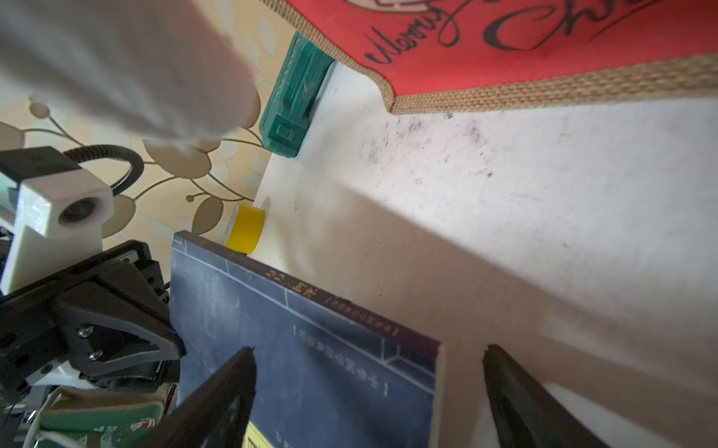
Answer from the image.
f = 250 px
Estimate the left/right move needed to align the gripper with the book at column 350, row 372. [cm]
Left by 0.6 centimetres

Distance of the book at column 350, row 372 from the lens, in cm?
9.0 centimetres

